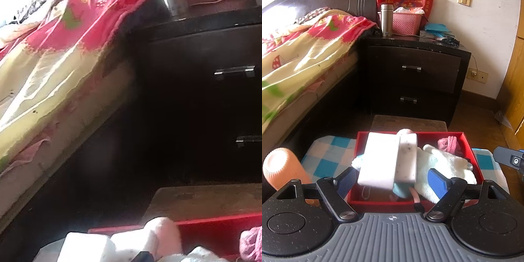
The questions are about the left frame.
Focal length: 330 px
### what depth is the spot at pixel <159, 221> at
35.7 centimeters.

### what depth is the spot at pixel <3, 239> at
52.9 centimeters.

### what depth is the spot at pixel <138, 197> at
83.0 centimeters.

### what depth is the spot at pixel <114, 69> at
79.6 centimeters.

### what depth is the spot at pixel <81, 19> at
85.6 centimeters.

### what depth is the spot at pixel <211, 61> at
70.5 centimeters.

